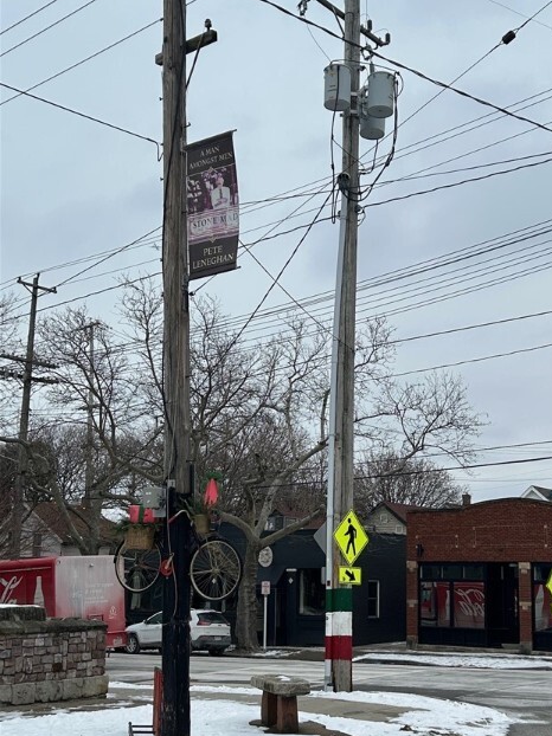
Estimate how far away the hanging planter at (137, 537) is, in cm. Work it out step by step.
Edge pixels: (124, 537), (154, 537)
Actual size ≈ 30.4 cm
Size in the image = 154 - 124 = 30 px
Focal length ≈ 990 px
Distance = focal length · actual size / size in the image = 990 · 30.4 / 30 = 1003.2 cm
